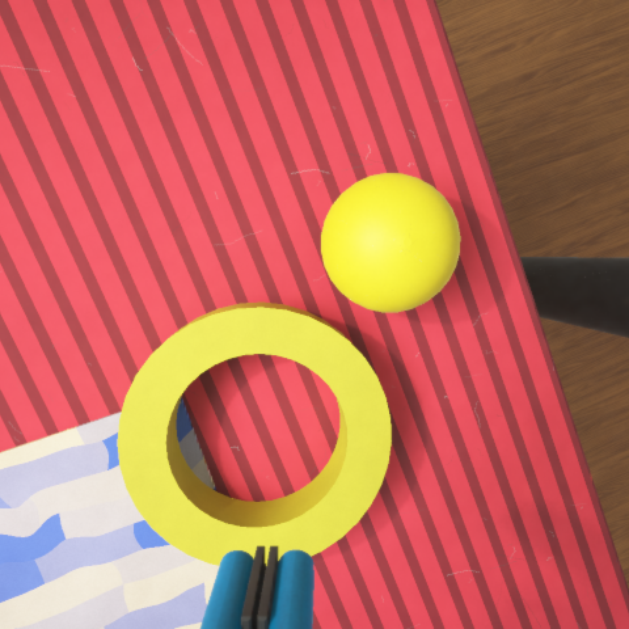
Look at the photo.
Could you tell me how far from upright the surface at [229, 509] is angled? 0°
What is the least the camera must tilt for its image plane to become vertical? 82°
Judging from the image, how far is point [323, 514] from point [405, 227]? 5.1 inches
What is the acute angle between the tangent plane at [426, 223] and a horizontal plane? 22°
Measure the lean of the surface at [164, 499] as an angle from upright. 90°
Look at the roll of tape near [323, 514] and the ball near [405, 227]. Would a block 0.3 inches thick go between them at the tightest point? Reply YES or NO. YES
